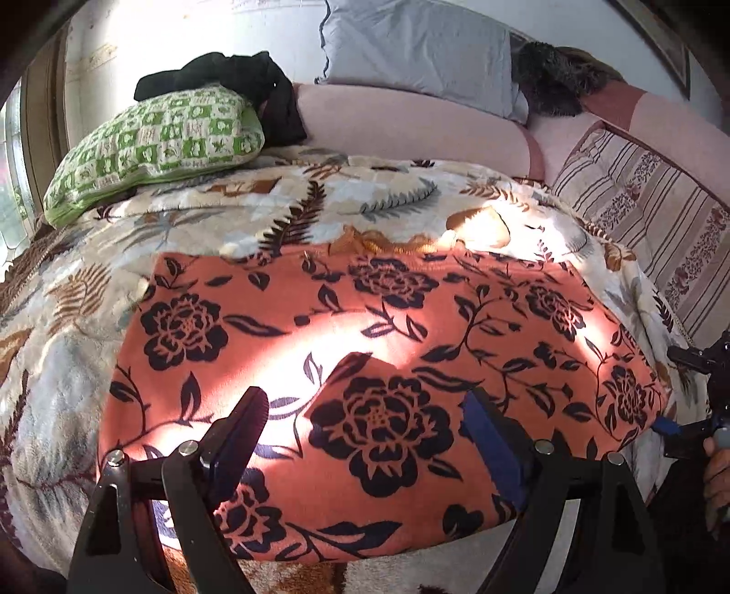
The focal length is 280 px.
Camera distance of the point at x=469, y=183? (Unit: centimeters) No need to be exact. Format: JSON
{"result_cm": 54}
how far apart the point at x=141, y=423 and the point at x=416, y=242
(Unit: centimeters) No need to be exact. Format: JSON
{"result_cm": 32}
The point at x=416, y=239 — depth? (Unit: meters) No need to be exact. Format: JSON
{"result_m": 0.33}
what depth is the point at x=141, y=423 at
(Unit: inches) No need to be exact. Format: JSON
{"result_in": 5}
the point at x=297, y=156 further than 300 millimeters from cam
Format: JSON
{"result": true}
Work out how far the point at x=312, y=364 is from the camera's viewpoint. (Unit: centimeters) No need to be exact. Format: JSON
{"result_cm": 17}
